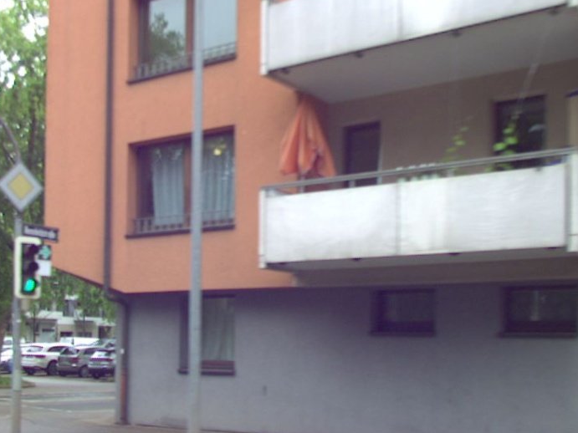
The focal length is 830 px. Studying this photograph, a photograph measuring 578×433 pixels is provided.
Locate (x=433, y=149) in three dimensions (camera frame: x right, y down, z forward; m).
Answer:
(2.13, -0.96, 13.14)

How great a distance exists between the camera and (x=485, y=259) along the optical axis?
1141 centimetres

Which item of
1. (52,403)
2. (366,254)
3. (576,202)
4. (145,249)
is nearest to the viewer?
(576,202)

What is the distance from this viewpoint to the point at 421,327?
41.1 ft

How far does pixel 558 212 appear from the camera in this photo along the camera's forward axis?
10.1 meters

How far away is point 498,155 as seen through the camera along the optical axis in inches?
416

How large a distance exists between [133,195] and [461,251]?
666 cm

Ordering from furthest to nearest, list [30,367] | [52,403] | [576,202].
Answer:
[30,367] → [52,403] → [576,202]

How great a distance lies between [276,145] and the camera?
1341cm

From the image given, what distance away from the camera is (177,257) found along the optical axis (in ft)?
46.5

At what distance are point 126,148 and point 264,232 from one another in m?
4.17

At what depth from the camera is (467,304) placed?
39.1 feet

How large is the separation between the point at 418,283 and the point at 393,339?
89cm

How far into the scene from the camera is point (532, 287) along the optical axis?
1177 cm

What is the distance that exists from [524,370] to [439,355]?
1151 mm

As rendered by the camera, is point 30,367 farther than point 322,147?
Yes

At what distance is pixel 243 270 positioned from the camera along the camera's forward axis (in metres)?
13.4

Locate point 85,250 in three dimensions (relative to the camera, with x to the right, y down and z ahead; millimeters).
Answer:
(-3815, 603, 15326)

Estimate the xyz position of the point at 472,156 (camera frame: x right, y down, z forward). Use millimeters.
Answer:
(2632, -821, 12860)

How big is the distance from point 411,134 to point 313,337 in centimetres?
337

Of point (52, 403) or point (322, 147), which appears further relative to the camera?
point (52, 403)

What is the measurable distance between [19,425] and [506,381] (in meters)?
9.17
